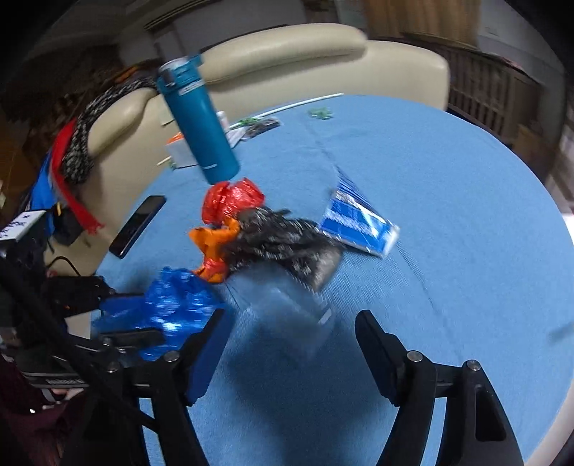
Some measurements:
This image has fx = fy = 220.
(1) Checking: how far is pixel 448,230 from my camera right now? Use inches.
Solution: 7.9
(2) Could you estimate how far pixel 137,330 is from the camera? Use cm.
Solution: 12.9
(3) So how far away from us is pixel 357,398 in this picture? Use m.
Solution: 0.136
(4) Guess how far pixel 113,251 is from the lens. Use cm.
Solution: 30.5
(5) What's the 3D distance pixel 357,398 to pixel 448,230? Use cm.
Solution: 19.7
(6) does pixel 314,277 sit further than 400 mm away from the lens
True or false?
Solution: false
